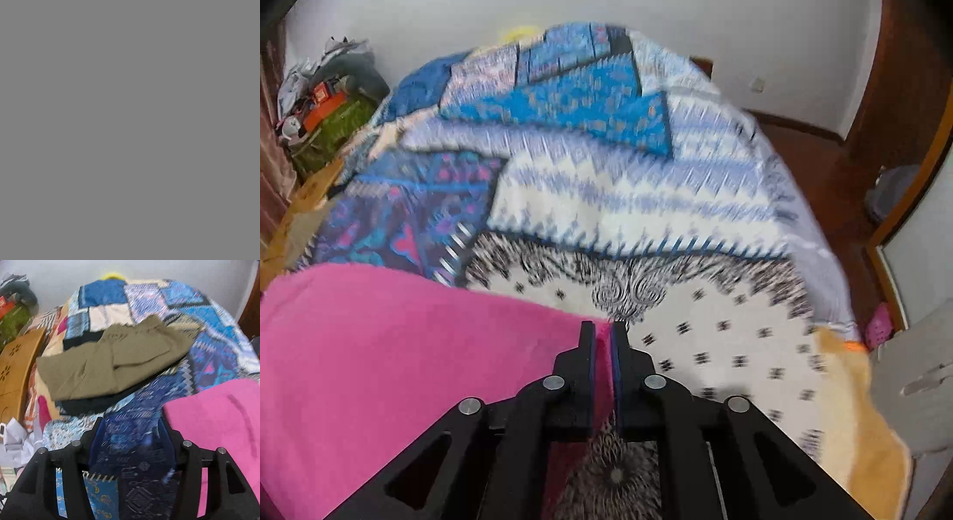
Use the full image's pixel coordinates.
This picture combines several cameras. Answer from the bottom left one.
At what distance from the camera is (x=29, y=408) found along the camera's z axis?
28.8cm

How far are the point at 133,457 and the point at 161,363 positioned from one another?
173mm

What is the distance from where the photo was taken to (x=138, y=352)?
0.844ft

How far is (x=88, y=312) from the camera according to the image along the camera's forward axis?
14.89 inches

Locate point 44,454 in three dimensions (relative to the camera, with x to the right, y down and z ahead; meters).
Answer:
(-0.054, 0.041, 0.055)

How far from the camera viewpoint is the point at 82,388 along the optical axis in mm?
235

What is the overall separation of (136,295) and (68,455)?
590 millimetres

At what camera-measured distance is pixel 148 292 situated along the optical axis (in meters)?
0.437

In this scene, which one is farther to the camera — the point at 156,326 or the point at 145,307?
the point at 145,307

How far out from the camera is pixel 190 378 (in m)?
0.178

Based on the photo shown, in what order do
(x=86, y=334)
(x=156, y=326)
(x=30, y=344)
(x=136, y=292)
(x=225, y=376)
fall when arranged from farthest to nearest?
(x=136, y=292) > (x=30, y=344) > (x=86, y=334) > (x=156, y=326) > (x=225, y=376)

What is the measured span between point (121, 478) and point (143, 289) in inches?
26.29

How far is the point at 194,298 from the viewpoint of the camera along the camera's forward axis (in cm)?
40.2

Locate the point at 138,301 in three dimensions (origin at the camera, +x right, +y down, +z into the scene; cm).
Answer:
(3.3, -37.1, 42.3)

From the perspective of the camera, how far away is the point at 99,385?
0.238 metres

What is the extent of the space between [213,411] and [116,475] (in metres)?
0.159

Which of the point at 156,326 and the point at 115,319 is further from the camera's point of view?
the point at 115,319
